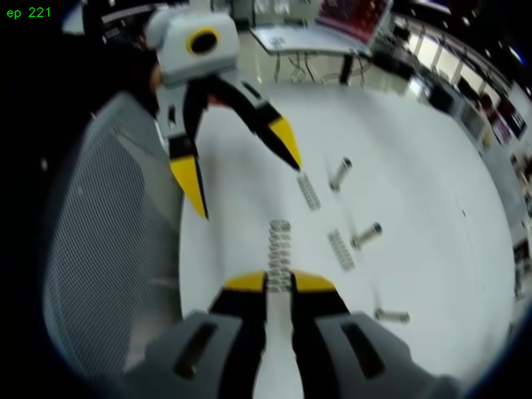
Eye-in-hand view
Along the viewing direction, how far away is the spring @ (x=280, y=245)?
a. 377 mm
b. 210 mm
b
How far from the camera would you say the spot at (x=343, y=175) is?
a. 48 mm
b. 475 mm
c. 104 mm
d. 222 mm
d
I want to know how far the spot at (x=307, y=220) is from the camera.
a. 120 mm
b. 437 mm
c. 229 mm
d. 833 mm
c
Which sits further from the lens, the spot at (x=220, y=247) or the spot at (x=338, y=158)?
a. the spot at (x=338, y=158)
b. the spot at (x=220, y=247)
a
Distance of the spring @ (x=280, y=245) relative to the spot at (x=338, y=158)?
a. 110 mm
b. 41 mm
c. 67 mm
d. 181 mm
d
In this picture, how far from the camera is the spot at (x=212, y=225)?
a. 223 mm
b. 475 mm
a
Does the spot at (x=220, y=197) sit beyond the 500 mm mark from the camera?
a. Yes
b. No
b
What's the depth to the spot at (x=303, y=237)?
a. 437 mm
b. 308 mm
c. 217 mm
c
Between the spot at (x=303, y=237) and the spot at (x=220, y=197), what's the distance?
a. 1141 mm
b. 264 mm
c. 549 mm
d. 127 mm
d
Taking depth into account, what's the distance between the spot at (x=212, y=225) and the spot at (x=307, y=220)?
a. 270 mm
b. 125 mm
b
